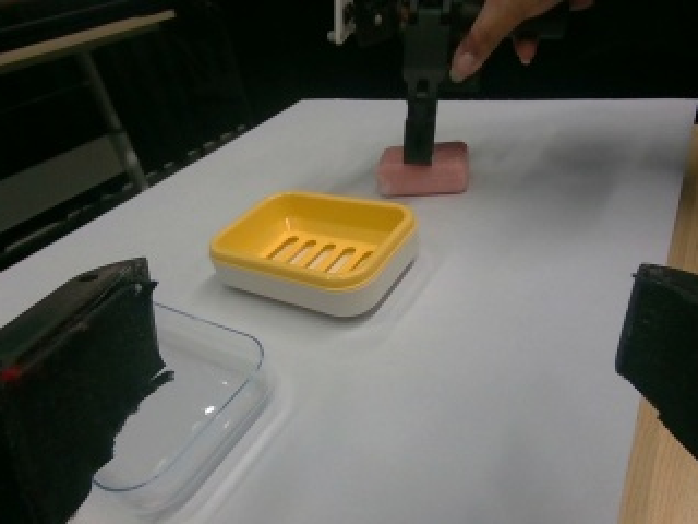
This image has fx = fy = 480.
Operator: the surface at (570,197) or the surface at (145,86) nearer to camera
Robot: the surface at (570,197)
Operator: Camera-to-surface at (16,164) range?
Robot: 170 cm
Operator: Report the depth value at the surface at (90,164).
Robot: 172 cm
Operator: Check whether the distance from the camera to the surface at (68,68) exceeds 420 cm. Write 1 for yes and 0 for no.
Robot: 0
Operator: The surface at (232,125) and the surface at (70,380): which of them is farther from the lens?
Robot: the surface at (232,125)
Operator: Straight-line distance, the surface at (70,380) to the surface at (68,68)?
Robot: 209 cm
